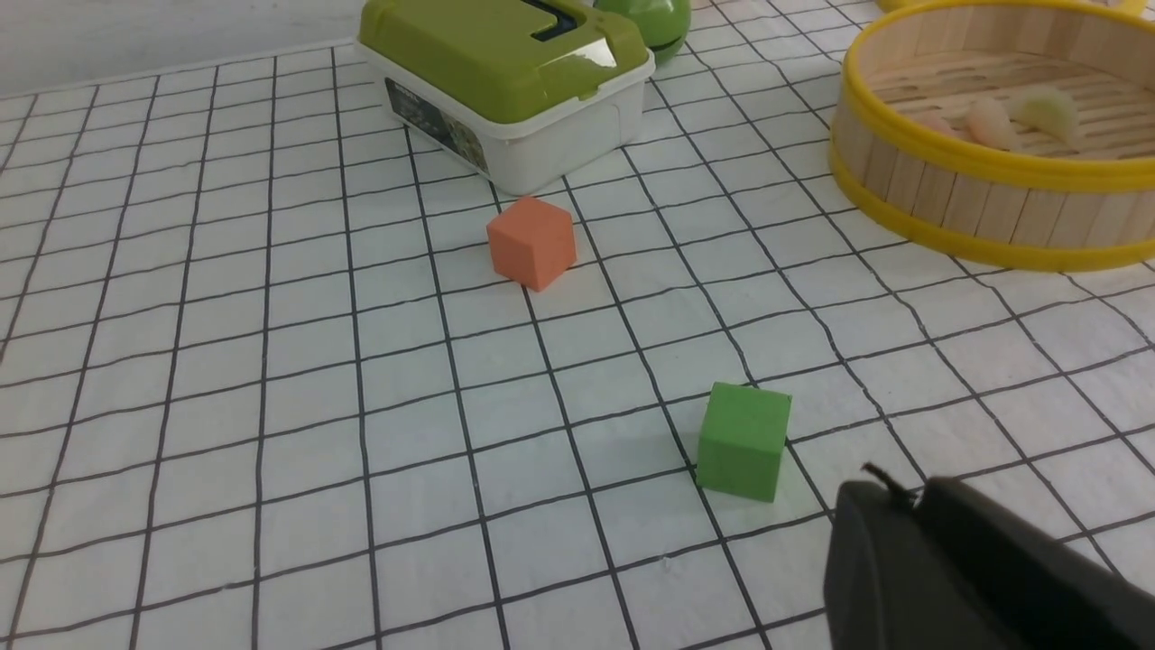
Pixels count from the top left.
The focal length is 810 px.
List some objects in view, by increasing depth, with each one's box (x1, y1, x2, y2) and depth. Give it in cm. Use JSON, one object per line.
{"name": "green cube", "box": [697, 382, 791, 502], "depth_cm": 34.1}
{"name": "round yellow basket", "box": [829, 0, 1155, 271], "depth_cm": 42.6}
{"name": "orange cube", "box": [486, 197, 577, 292], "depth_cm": 44.6}
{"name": "pink toy", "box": [966, 98, 1020, 151], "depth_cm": 49.9}

